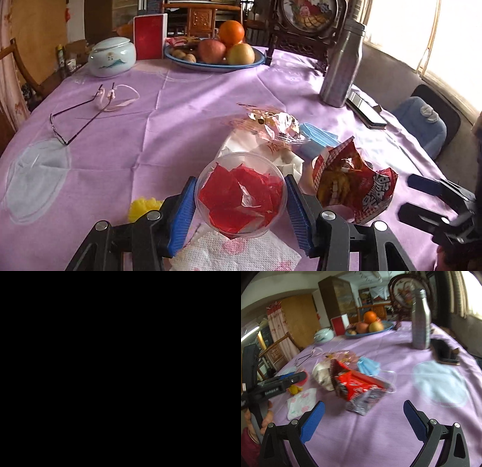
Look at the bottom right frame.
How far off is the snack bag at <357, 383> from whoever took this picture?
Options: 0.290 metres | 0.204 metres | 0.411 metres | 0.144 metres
0.144 metres
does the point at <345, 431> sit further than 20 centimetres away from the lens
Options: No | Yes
No
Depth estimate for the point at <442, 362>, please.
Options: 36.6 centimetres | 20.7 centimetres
20.7 centimetres
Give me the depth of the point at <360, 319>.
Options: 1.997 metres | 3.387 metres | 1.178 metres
1.178 metres
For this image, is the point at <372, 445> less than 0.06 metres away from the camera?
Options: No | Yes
No
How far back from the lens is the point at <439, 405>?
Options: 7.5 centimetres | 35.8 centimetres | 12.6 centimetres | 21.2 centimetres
12.6 centimetres
